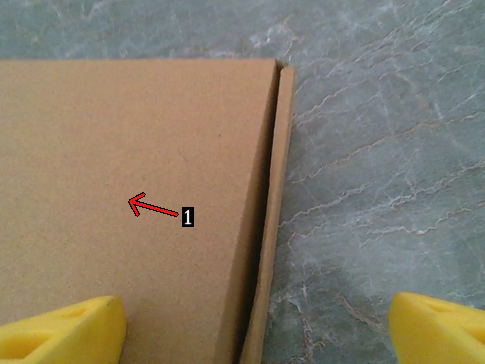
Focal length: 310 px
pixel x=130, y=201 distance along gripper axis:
3.4 cm
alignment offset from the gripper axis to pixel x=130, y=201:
4.6 cm to the left, 1.8 cm up
